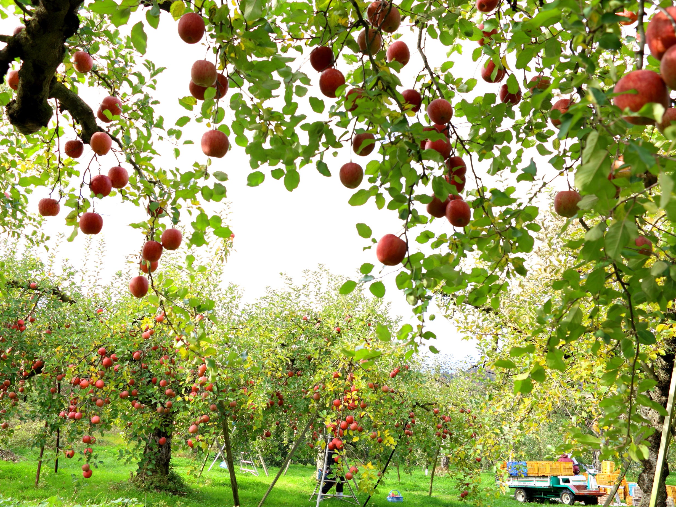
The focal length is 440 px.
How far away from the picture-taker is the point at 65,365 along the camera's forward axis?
7.07 metres

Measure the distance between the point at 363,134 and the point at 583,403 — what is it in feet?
22.3

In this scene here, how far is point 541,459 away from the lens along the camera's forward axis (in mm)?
19849

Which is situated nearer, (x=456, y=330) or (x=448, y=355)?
(x=456, y=330)

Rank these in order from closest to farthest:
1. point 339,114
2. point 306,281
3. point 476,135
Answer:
point 339,114 < point 476,135 < point 306,281

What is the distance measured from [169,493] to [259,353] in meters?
4.46

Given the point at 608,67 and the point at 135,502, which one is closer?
the point at 608,67

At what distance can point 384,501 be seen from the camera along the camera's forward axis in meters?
11.8

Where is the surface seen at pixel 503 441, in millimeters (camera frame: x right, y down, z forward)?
(2445, 2776, 6526)

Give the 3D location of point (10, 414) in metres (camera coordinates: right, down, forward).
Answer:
(-6.01, 2.96, 8.04)

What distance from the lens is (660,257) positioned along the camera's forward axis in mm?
2072

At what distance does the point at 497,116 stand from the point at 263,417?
7774mm

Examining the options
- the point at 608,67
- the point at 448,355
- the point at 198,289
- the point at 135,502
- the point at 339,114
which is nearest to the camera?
the point at 339,114

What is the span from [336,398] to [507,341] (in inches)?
116

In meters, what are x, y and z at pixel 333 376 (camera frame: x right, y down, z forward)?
(-0.07, 1.86, 6.69)

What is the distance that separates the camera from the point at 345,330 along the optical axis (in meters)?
8.63

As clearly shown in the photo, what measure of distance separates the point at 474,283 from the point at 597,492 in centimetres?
1810

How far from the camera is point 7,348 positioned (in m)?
8.45

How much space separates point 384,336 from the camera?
4.29ft

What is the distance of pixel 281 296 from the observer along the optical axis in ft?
33.6

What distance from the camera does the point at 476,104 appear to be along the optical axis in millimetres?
1717

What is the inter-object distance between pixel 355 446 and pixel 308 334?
2767 mm

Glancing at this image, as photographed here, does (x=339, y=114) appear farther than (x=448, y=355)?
No
